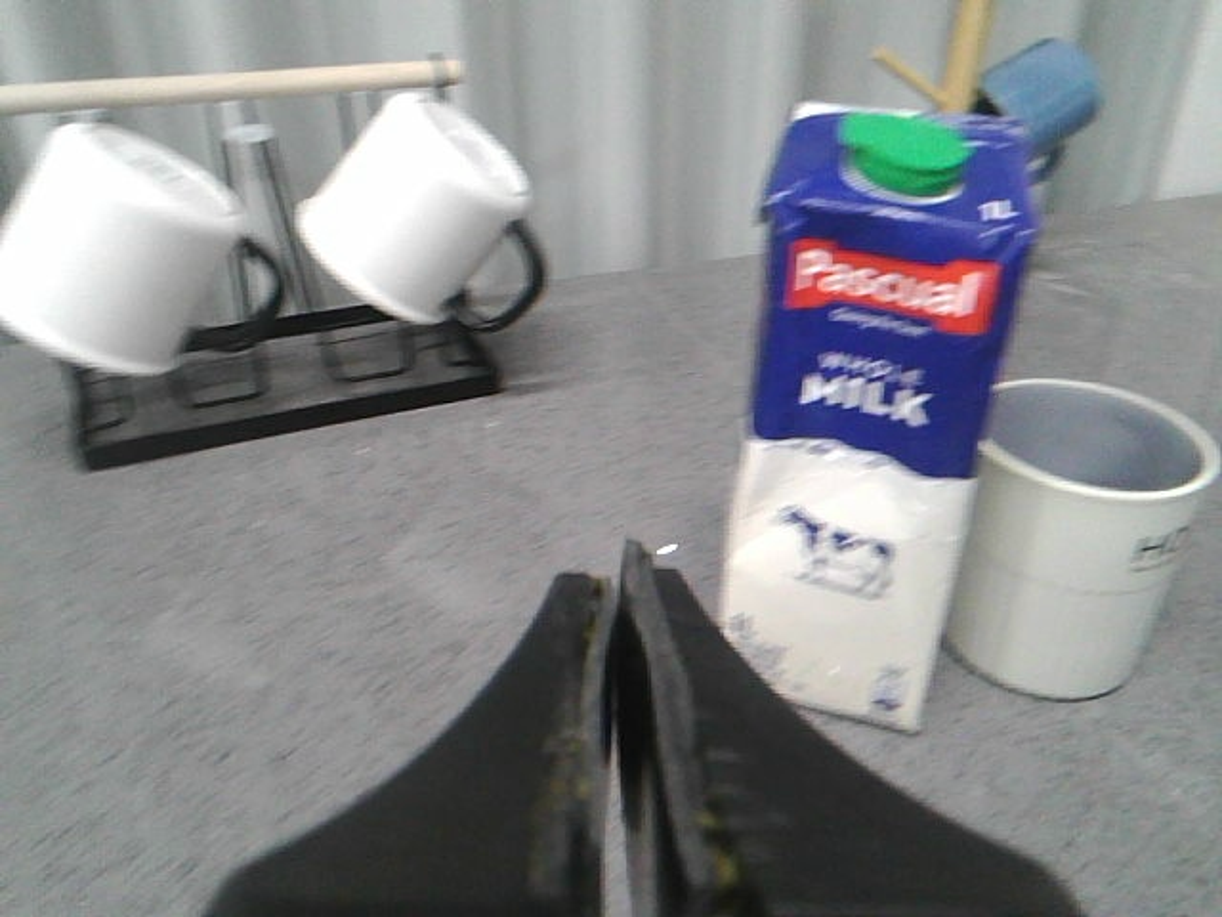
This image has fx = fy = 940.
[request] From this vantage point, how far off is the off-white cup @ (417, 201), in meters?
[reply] 0.451 m
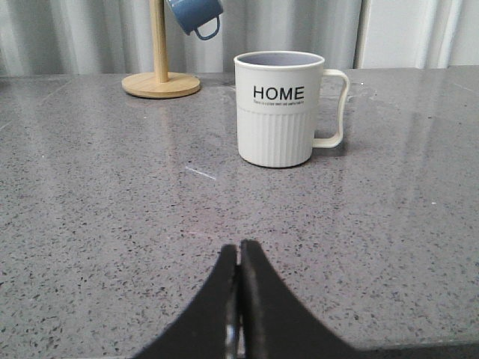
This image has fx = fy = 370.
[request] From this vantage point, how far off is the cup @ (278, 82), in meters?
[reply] 0.298 m
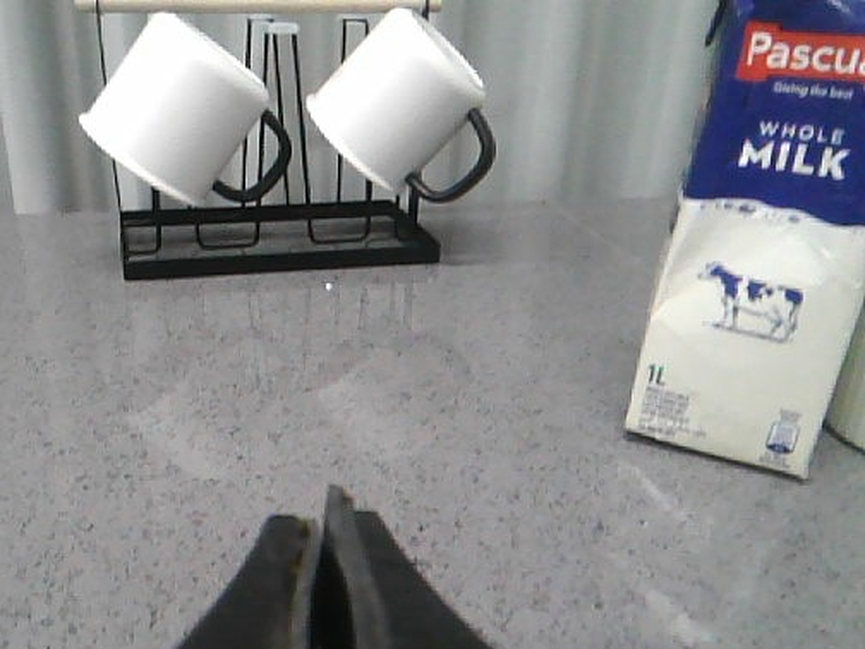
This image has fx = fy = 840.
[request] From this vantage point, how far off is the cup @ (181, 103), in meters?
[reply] 0.496 m
